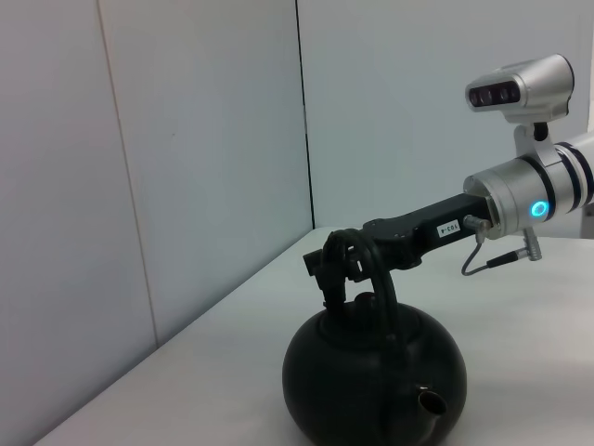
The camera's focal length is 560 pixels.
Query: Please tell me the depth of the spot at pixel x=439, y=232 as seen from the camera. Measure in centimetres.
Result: The depth is 45.0 cm.
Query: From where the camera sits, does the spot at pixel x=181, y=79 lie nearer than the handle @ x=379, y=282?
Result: no
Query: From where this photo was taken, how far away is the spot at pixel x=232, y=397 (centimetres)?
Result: 49.8 cm.
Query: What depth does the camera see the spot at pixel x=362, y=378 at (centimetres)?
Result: Approximately 37.4 cm.
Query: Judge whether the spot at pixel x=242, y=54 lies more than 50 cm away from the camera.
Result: yes
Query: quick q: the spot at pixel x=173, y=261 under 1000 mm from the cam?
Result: yes
